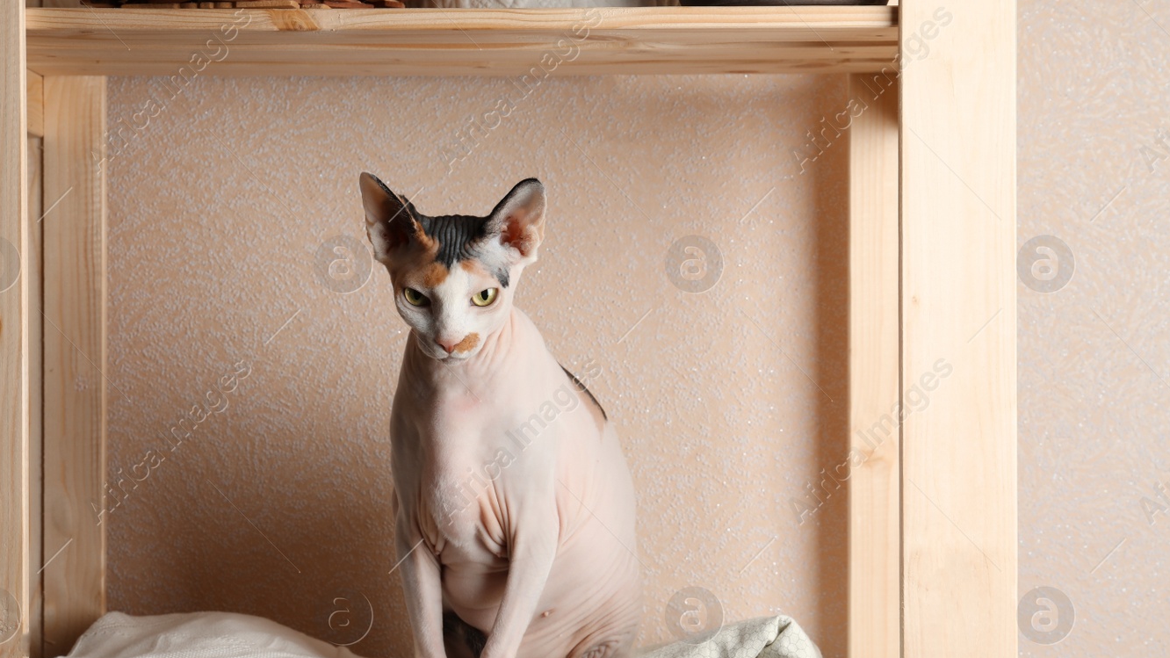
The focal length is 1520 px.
Can u tell how long the wooden shelf board at column 469, row 42 is
Answer in centimetres. A rough figure will do. Just the number. -> 62
